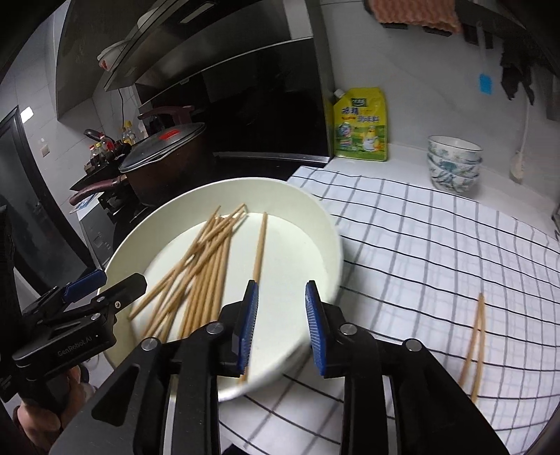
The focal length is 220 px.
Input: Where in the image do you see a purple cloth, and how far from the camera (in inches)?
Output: There isn't a purple cloth in this view.
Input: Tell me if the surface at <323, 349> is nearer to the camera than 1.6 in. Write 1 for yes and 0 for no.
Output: 0
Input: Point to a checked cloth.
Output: <438, 245>
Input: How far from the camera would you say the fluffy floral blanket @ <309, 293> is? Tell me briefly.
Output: I can't tell, because I don't see any fluffy floral blanket.
